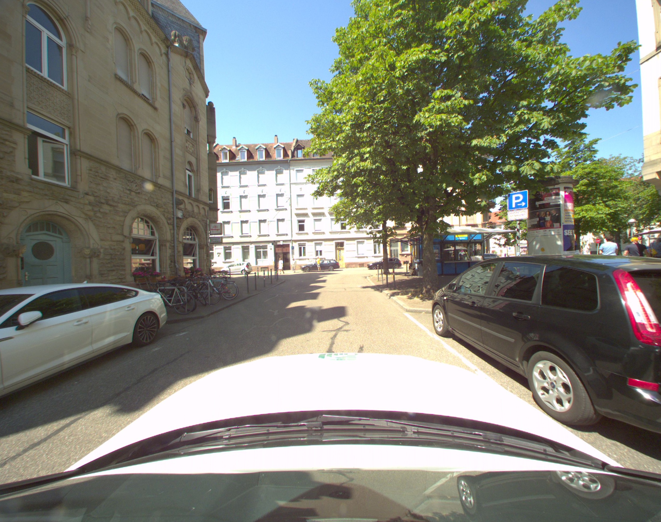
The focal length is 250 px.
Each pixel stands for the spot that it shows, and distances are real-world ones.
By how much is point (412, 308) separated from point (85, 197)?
11507 millimetres

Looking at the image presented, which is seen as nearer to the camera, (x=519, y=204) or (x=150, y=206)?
(x=519, y=204)

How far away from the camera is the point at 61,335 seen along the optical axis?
348 centimetres

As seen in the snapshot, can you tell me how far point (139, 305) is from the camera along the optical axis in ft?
16.2

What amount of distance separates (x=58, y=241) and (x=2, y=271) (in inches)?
77.2

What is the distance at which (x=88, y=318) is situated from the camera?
3.89 metres

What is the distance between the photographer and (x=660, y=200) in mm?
11002

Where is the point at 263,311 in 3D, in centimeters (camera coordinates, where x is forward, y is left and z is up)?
(784, 228, -163)

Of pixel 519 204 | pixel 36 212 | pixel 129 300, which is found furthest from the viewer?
pixel 36 212

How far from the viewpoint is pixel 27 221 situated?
693 centimetres

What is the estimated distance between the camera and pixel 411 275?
16687mm

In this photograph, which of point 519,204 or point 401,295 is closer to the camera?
point 519,204

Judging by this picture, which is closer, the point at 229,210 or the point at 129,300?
the point at 129,300

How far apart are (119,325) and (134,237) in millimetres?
8516

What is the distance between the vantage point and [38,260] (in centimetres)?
751

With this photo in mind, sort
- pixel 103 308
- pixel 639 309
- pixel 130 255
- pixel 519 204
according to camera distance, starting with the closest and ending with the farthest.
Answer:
pixel 639 309
pixel 103 308
pixel 519 204
pixel 130 255

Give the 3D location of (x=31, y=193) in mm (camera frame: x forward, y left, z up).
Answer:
(7014, 8621, 1846)

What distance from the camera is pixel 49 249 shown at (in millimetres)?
8858

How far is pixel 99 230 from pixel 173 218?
4151mm

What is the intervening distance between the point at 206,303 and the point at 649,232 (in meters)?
16.4

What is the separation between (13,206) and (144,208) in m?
4.57

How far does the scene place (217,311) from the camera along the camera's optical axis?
327 inches

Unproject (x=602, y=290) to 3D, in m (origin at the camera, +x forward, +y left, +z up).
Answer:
(2.10, -2.26, -0.26)
